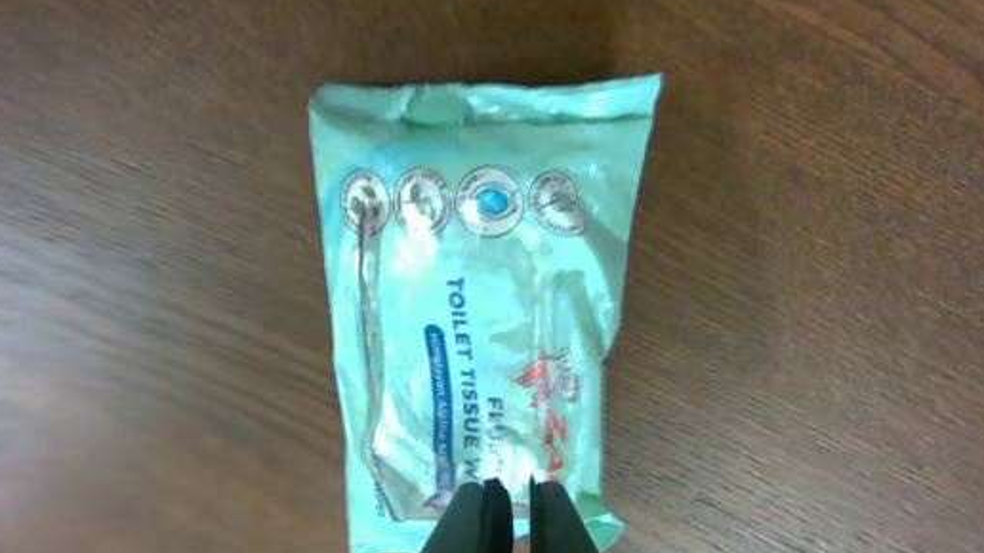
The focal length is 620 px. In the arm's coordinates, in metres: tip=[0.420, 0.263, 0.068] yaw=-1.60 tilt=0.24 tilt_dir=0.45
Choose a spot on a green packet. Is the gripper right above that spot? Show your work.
Green packet: at (479, 172)
Where the gripper would land: (522, 414)
Gap right in the picture ≈ -0.010 m
Gap up in the picture ≈ 0.052 m
Picture right, in the arm's axes = (cos(yaw), sin(yaw)) = (cos(-1.60), sin(-1.60)) = (-0.029, -1.000)
Picture up, in the arm's axes = (-sin(yaw), cos(yaw)) = (1.000, -0.029)
Move = gap right · picture right + gap up · picture up = -0.010 · (-0.029, -1.000) + 0.052 · (1.000, -0.029) = (0.052, 0.008) m
Goal = tip + move = (0.420, 0.263) + (0.052, 0.008) = (0.472, 0.271) m
Distance to move = √(0.052² + 0.008²) = 0.053 m
Lined up (within 0.02 m)? 0.053 ≥ 0.02, so no
